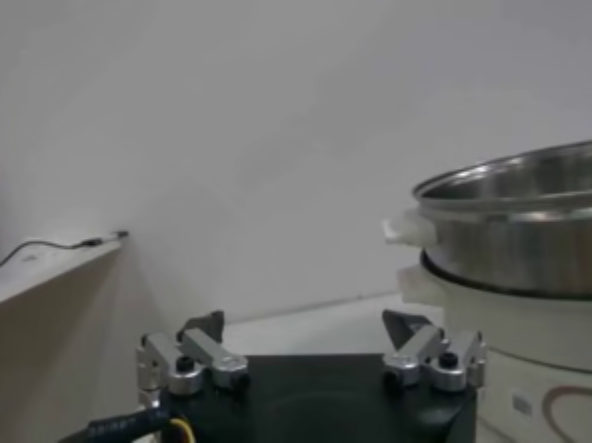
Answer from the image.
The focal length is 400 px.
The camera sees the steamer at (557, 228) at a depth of 10 inches.
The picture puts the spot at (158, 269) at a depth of 30 inches.
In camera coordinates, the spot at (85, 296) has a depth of 30 inches.
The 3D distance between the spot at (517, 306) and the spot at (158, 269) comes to 25 inches.
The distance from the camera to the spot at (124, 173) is 29 inches.
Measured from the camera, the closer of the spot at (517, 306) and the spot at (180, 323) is the spot at (517, 306).
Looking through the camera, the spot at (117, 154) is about 28 inches away.
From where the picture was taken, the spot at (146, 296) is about 30 inches away.
